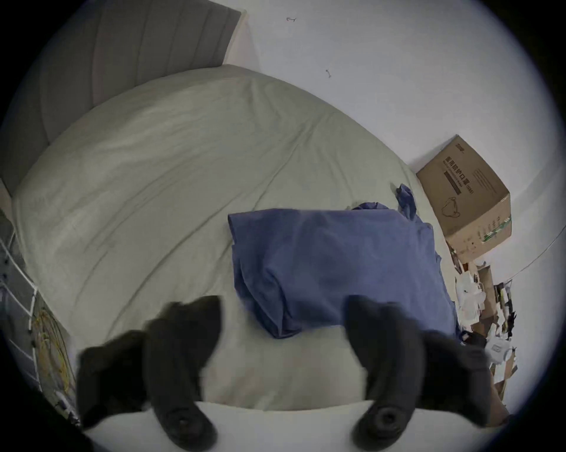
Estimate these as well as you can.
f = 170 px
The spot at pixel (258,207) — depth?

The camera sees the spot at pixel (258,207) at a depth of 20.9 cm.

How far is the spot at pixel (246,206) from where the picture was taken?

The spot at pixel (246,206) sits 20.2 cm from the camera.

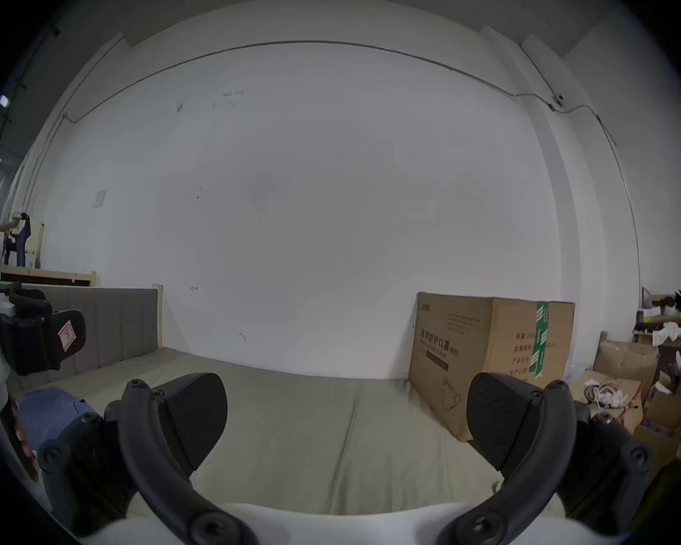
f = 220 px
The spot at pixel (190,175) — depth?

The camera sees the spot at pixel (190,175) at a depth of 109.3 cm.

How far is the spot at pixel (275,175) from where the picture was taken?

The spot at pixel (275,175) sits 112.7 cm from the camera.

